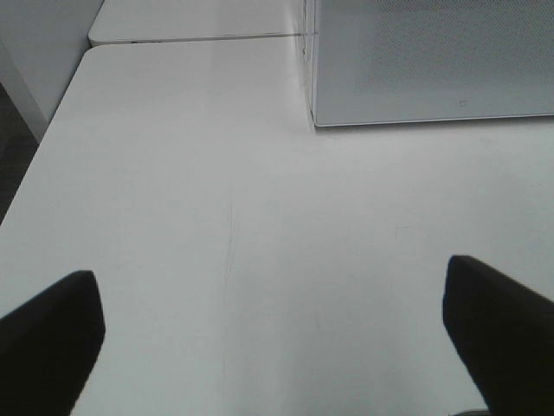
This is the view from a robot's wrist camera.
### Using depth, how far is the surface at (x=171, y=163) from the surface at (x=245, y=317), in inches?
8.8

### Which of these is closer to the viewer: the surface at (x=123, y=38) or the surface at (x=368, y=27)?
surface at (x=368, y=27)

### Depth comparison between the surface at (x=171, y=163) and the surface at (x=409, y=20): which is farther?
surface at (x=171, y=163)

